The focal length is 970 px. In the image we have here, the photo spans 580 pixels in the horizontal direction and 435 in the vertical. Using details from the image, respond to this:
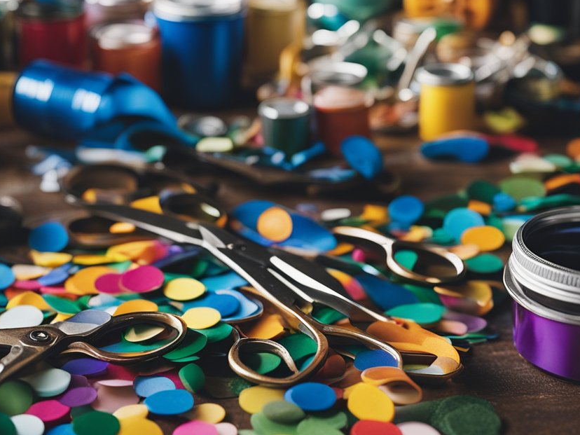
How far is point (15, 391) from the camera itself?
478mm

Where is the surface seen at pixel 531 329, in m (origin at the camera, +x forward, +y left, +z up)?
(0.52, -0.13, -0.06)

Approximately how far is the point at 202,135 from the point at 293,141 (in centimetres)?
10

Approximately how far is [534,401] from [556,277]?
0.21ft

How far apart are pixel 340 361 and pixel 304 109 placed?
311 millimetres

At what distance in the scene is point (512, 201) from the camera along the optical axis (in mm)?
705

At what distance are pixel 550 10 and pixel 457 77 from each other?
179 mm

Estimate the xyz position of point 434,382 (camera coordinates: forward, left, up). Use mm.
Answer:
(503, -74, -85)

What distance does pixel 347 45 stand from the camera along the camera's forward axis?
92 centimetres

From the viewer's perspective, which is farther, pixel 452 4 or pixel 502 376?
pixel 452 4

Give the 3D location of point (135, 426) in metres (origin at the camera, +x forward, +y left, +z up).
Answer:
(0.46, 0.07, -0.10)

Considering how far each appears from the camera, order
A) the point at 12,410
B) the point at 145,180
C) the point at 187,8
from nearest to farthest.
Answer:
the point at 12,410, the point at 145,180, the point at 187,8

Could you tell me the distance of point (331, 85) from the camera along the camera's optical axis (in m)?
0.84

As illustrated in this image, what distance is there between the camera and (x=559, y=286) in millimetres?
490

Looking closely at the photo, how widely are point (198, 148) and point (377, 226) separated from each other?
18cm

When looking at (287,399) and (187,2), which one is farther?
(187,2)

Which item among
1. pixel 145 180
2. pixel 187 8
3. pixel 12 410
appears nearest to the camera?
pixel 12 410

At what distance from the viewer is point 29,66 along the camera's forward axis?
828mm

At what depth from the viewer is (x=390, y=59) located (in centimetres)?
93

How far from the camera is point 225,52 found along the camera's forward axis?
0.88 meters

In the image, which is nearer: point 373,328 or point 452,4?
point 373,328

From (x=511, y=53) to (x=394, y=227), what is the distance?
298mm

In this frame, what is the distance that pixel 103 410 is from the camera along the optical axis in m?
0.48
